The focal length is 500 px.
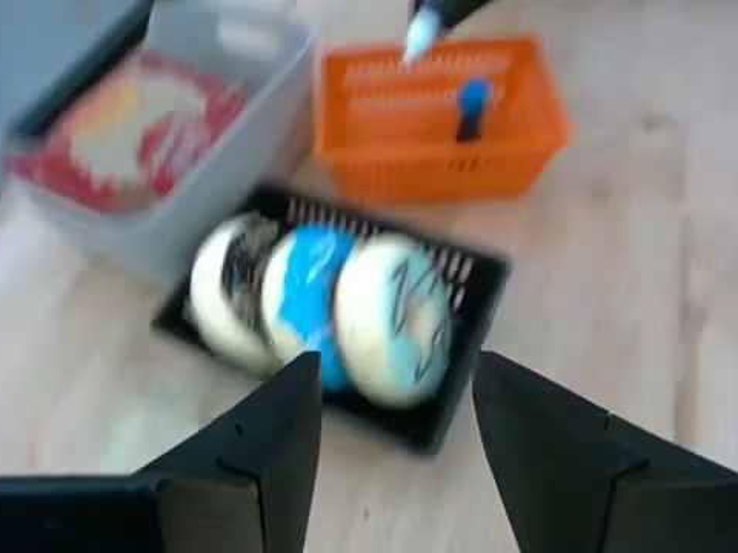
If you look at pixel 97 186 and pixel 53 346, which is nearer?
pixel 97 186

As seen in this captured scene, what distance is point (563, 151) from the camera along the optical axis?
370 millimetres

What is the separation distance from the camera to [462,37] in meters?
0.453

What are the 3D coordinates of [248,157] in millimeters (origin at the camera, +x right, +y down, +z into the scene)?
(-75, -74, 305)

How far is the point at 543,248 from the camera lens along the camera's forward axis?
32.6 centimetres

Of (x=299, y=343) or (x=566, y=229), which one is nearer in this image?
(x=299, y=343)

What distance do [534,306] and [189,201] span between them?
0.209 m

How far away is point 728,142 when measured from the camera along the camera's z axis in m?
0.365

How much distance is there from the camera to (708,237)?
0.323m

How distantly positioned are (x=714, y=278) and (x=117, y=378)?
0.366m

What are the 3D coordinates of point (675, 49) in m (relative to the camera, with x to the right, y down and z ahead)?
(0.256, -0.189, 0.424)

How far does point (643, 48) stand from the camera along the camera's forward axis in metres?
0.428

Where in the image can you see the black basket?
(468, 311)

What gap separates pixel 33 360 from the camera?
11.91 inches

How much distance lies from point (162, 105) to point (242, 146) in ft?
0.279

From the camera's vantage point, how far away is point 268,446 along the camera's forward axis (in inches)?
2.57

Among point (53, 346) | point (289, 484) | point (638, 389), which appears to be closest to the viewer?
point (289, 484)

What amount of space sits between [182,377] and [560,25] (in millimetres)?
434
